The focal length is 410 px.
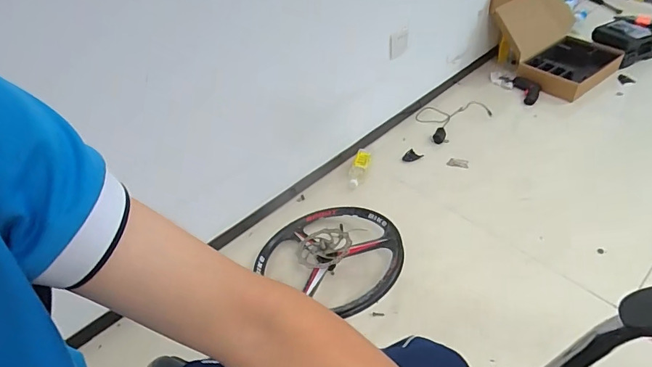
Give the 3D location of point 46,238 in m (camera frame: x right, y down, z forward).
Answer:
(-0.151, 0.030, 0.225)

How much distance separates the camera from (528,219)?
126.5 cm

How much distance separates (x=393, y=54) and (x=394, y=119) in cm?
26.1

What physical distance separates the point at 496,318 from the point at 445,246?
9.84 inches

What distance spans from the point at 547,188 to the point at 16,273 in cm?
141.4

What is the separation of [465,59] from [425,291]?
1.11 metres

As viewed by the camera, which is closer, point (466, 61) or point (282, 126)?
point (282, 126)

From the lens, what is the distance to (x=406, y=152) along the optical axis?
59.94 inches

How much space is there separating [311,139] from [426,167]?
43.1cm

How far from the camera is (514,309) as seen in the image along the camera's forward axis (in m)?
1.09

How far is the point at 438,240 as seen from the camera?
4.161 feet

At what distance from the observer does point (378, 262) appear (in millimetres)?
1202

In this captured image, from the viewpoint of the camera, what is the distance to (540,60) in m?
1.83

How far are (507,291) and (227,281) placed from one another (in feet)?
3.40

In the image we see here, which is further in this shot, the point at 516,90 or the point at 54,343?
the point at 516,90

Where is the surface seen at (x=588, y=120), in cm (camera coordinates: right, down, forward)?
(99.8, -23.9, 157.7)

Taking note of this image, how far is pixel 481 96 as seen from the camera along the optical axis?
69.42 inches

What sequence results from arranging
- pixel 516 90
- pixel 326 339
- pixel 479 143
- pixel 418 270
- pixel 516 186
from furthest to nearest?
pixel 516 90 > pixel 479 143 > pixel 516 186 > pixel 418 270 > pixel 326 339

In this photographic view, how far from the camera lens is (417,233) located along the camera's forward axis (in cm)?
128.8

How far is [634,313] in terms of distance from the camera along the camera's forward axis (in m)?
0.39

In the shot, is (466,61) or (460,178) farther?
(466,61)

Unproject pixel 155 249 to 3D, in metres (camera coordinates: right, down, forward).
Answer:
(-0.109, 0.042, 0.265)

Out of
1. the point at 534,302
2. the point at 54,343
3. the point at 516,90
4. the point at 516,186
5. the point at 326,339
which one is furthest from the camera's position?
the point at 516,90
